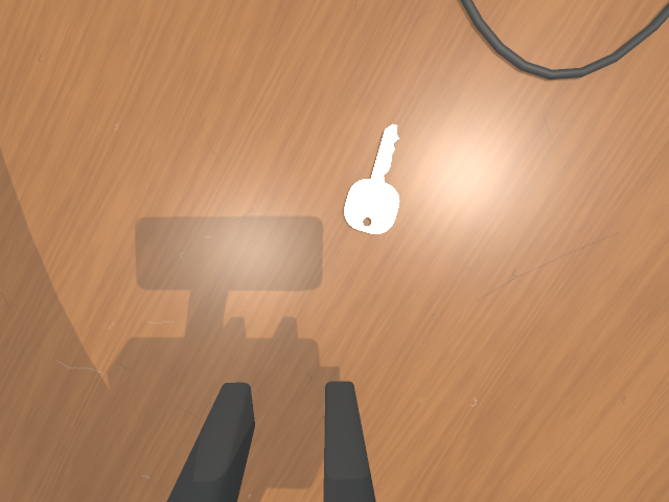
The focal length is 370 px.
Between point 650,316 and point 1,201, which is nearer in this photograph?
point 650,316

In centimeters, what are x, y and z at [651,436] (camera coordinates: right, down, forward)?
(14.7, 8.6, 17.1)

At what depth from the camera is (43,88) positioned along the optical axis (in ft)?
0.581

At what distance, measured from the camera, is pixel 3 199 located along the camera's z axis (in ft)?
0.609

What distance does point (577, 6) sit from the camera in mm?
153

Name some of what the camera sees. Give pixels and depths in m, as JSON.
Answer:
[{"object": "key", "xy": [375, 192], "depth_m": 0.166}]

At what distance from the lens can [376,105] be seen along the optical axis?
0.165 meters

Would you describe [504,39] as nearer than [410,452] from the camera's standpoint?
Yes

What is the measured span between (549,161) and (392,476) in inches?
6.57

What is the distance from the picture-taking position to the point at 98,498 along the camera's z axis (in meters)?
0.201

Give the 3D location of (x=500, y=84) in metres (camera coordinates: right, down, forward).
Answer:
(0.072, -0.072, 0.159)

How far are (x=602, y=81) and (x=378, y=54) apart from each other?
95 mm

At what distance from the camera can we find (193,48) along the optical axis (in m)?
0.169

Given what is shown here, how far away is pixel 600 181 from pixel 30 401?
11.90 inches

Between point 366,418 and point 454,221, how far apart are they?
0.345 feet

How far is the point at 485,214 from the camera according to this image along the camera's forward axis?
16.6 centimetres

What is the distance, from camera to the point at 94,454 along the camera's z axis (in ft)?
0.649
